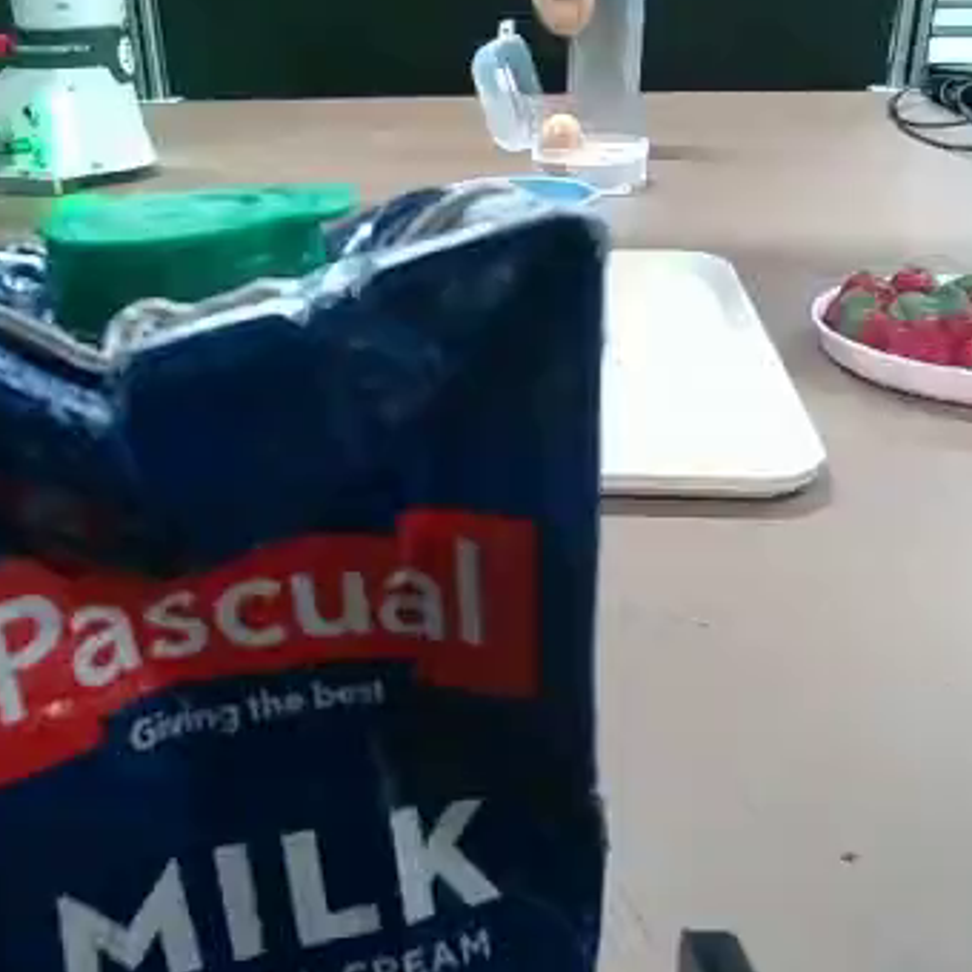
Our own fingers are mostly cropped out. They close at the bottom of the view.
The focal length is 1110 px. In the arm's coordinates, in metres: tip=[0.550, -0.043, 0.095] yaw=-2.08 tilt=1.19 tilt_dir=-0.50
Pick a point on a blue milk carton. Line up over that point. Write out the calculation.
Blue milk carton: pixel (244, 721)
Spot straight below the gripper: (360, 940)
Error right in the picture ≈ -0.005 m
Error up in the picture ≈ -0.032 m (as if seen from straight overhead; perspective puts the point's pixel above the landing spot)
Picture right, in the arm's axes = (cos(yaw), sin(yaw)) = (cos(-2.08), sin(-2.08)) = (-0.487, -0.873)
Picture up, in the arm's axes = (-sin(yaw), cos(yaw)) = (0.873, -0.487)
Move = error right × picture right + error up × picture up = -0.005 × (-0.487, -0.873) + (-0.032) × (0.873, -0.487) = (-0.026, 0.020) m
Target = tip + move = (0.550, -0.043) + (-0.026, 0.020) = (0.524, -0.023) m
Length of the move = √((-0.026)² + 0.020²) = 0.033 m
Already lined up (within 0.02 m)? 0.033 ≥ 0.02, so no
